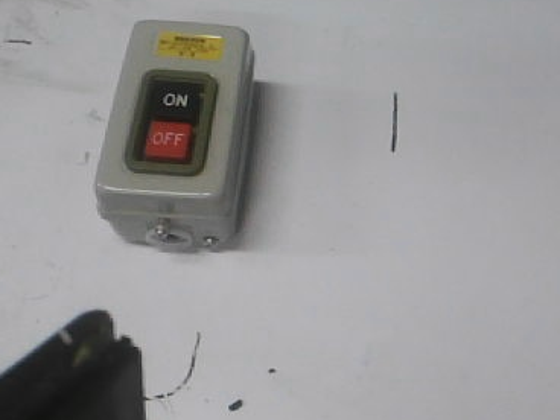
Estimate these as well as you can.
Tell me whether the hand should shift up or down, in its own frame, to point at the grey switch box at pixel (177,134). Down.
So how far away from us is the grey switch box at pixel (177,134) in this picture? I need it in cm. 32.2 centimeters.
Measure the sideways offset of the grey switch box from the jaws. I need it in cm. 8.3 centimeters to the left.
